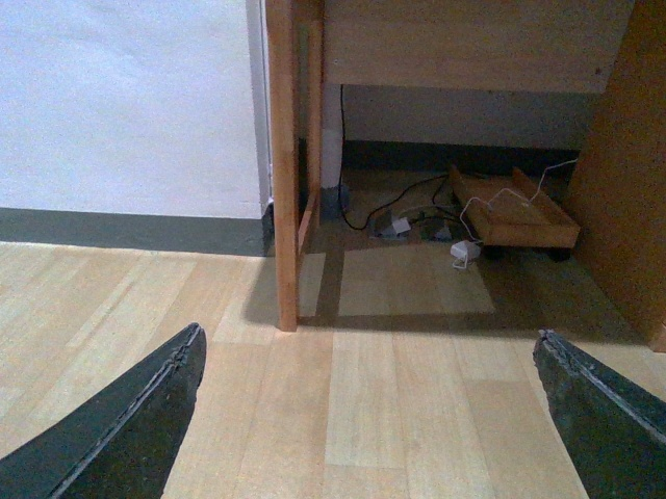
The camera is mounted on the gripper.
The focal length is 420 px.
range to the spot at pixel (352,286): 989 millimeters
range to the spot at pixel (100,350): 788 millimeters
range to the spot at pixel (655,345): 826 millimeters
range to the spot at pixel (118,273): 1014 millimeters
